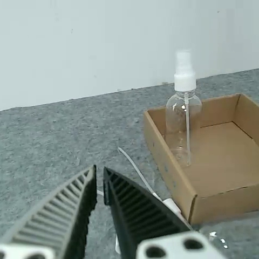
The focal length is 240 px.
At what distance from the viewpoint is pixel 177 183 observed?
25.7 centimetres

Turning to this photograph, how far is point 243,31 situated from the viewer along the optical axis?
0.521 meters

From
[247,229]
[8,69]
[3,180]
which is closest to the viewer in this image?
[247,229]

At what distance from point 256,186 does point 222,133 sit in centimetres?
14.4

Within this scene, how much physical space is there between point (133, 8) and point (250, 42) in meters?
0.277

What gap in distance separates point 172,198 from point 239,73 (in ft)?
1.273

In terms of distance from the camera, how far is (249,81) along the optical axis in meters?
0.513

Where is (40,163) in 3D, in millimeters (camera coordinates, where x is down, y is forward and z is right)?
(47, 337, -125)

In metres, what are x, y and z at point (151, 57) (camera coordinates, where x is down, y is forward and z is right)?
(-0.144, 0.491, 0.044)

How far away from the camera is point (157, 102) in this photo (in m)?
0.450

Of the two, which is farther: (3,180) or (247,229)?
(3,180)

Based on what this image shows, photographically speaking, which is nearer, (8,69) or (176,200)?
(176,200)

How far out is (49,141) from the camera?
0.369m

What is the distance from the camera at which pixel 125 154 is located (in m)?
0.338

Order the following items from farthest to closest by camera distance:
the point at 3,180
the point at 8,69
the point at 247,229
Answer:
1. the point at 8,69
2. the point at 3,180
3. the point at 247,229

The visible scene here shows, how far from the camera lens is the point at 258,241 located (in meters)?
0.219

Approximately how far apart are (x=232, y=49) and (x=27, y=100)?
44.5cm

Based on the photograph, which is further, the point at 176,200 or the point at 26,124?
the point at 26,124

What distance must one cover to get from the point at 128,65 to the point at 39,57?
166 millimetres

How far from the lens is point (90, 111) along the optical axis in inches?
17.13

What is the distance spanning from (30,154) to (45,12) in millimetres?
234

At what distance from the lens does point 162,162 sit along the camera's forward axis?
29.2 centimetres

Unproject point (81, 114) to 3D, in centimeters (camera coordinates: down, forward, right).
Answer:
(-2.6, 42.6, -8.5)
